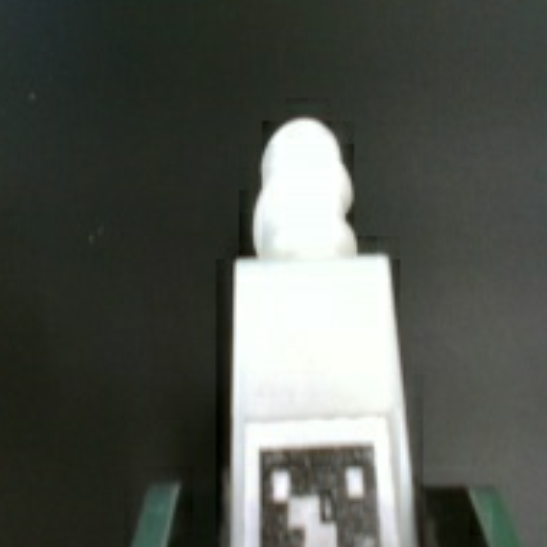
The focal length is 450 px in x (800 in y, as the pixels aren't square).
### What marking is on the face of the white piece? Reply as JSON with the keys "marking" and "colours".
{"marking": "square blocky code-like tag", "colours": ["black", "white"]}

### Depth of the spot at pixel (315, 326) from the viewer in centimeters?
~8.3 cm

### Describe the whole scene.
A white, squarish piece with a bumpy, rounded end points up the photo against a plain dark surface. A black-and-white square marker is on its near face, partly cut off by the bottom edge. Greenish parts, likely the gripper's, show on either side at the bottom.

### Depth of the spot at pixel (404, 349) from the viewer in centimeters?
~11.7 cm

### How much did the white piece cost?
The photo can't show what it cost, so I can't tell.

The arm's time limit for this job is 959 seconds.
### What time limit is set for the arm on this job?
959 seconds

### Answer this for the image: the spot at pixel (499, 110) closer to the camera than the small white squarish plastic leg at (318, 335)? Reply YES or NO.
NO

### What's the depth of the spot at pixel (50, 531) in this frame in centimeters?
~10.4 cm

